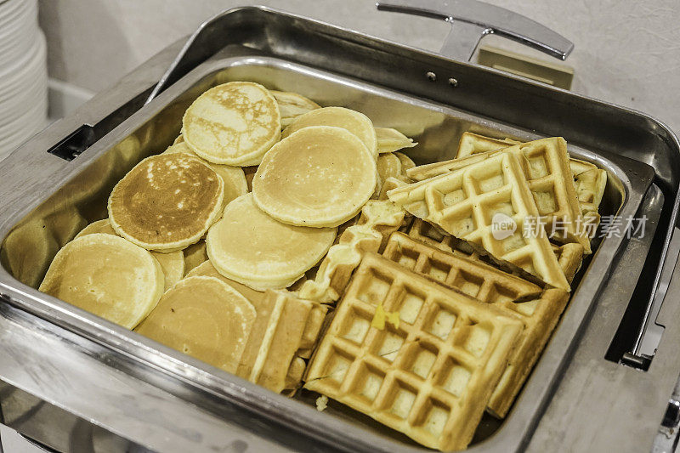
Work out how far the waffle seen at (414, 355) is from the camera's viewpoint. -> ~0.598 m
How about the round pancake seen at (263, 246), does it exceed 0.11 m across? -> no
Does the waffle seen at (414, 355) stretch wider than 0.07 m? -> yes
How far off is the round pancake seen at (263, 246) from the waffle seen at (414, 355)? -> ~0.138 m
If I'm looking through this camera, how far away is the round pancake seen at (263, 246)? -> ~0.672 m
